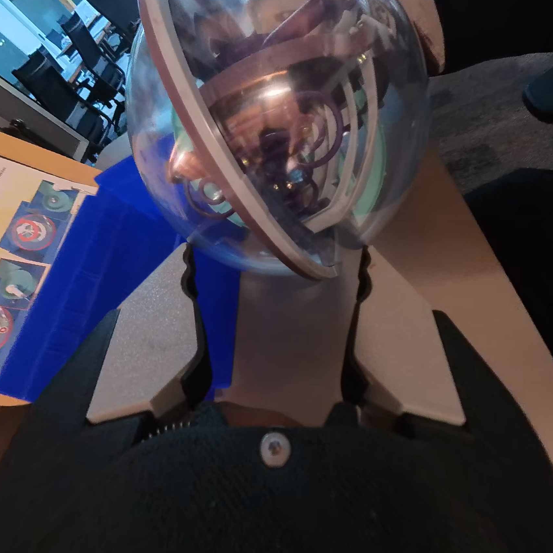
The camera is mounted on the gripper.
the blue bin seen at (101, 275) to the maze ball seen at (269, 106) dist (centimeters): 35.8
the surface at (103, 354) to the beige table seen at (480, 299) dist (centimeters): 21.8
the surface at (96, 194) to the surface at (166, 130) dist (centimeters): 36.3
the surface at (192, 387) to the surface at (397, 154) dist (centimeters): 10.3
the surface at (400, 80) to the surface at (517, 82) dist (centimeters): 154.3
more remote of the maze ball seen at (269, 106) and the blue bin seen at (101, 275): blue bin
